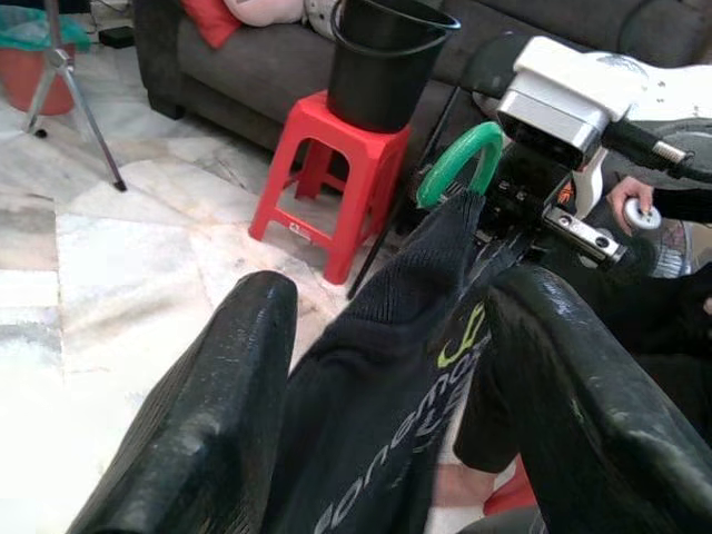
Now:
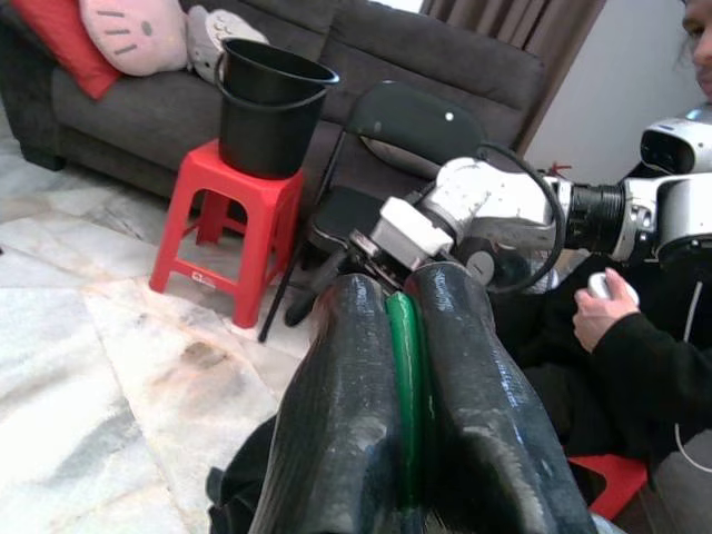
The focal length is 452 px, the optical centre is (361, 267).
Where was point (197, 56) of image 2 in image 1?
[312, 7]
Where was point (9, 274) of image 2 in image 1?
[130, 209]
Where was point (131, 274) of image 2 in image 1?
[233, 219]
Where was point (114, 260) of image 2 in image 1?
[218, 206]
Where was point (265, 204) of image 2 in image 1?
[368, 157]
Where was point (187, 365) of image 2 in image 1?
hidden
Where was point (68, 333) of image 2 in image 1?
[174, 267]
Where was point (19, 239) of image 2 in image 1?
[140, 179]
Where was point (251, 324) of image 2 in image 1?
[341, 281]
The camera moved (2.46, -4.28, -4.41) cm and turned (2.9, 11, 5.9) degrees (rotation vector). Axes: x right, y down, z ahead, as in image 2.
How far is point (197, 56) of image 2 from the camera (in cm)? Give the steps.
In image 1: (312, 7)
Lens distortion: small
Corrected for the turn = (312, 7) rotated by (-2.9, -11, -5.9) degrees = (198, 37)
Disparity in y = 37 − 56 = -19 px
Pixels from centre = 37 − 267 = -230 px
Depth = (focal length × move down − pixels from centre × move ahead) ÷ disparity = (452 × (-4.28) − (-230) × (-4.41)) ÷ (-19) = (-1934.56 − 1014.3) ÷ (-19) = -2948.86 ÷ (-19) = 155.2 cm
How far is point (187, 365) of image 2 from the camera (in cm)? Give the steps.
In image 1: hidden, so can't triangulate
Depth by eye ≈ 113.0 cm
